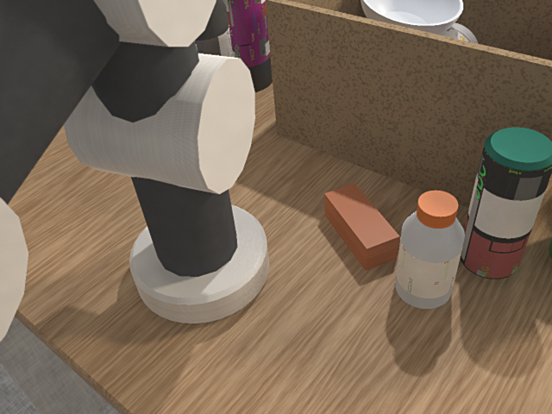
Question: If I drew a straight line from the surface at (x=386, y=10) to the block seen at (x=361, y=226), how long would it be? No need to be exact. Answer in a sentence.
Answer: The vector from the surface at (x=386, y=10) to the block seen at (x=361, y=226) has a length of 10 inches.

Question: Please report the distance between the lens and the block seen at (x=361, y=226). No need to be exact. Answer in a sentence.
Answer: The distance from the camera to the block seen at (x=361, y=226) is 20 inches.

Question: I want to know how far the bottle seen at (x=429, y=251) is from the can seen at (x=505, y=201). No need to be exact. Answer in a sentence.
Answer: Between the bottle seen at (x=429, y=251) and the can seen at (x=505, y=201), the distance is 3 inches.

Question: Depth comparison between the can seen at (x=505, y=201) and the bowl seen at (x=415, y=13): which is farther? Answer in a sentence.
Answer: Between the can seen at (x=505, y=201) and the bowl seen at (x=415, y=13), the greater distance from the camera belongs to the bowl.

